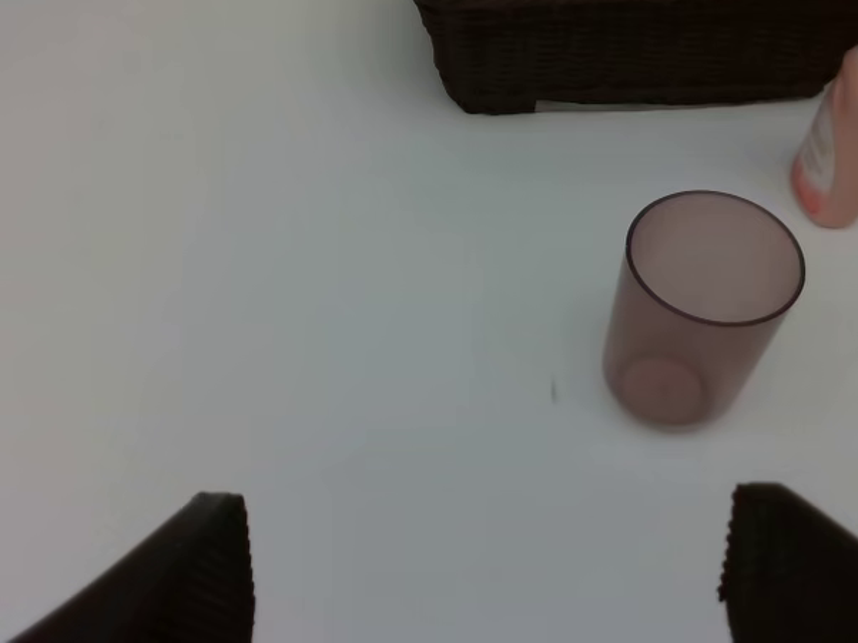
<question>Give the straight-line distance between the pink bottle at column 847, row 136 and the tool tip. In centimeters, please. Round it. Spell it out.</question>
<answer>thirty-eight centimetres</answer>
